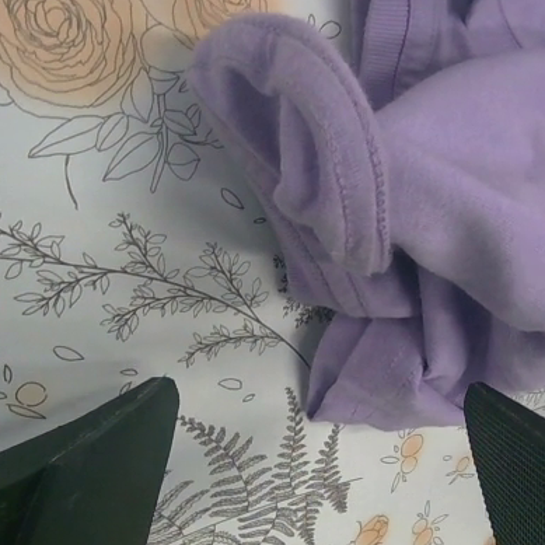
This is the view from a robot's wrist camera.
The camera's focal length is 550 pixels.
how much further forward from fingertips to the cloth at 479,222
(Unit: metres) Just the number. 0.012
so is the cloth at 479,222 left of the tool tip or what No.
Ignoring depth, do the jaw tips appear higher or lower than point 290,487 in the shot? Higher.
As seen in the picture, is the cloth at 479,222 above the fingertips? Yes.
